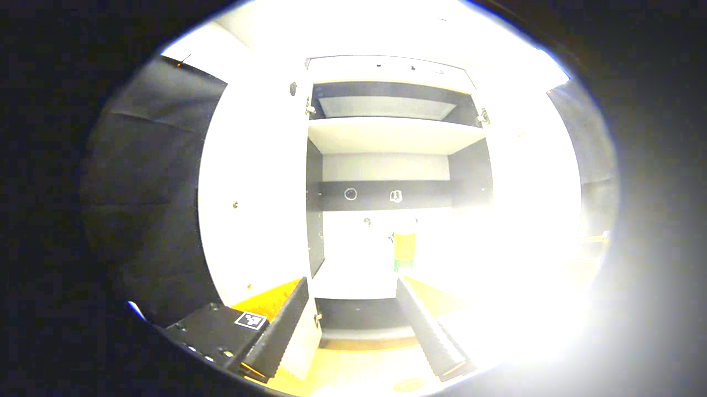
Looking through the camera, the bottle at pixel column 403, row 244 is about 43.8 centimetres away.
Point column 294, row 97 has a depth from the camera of 25.4 centimetres.
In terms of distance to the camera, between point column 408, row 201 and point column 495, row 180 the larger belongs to point column 408, row 201.
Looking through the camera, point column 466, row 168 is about 48.5 centimetres away.
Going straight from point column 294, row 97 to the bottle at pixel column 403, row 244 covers 44.8 centimetres.
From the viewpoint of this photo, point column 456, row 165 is 54.6 centimetres away.
